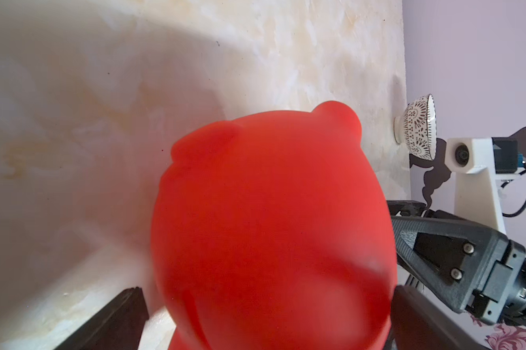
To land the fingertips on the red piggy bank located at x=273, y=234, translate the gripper 0 inches to the right, 1 inch up and 0 inches forward.
